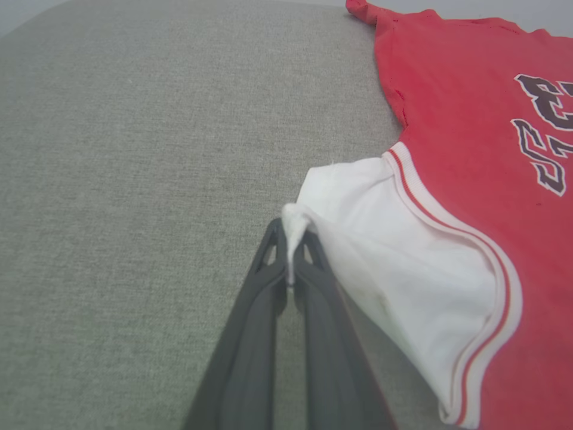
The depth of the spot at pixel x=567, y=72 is 28.5 centimeters.
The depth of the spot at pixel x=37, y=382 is 12.9 centimeters.
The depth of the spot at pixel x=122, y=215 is 16.5 centimeters.
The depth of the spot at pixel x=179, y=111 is 21.1 centimeters.
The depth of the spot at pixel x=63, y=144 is 19.1 centimeters.
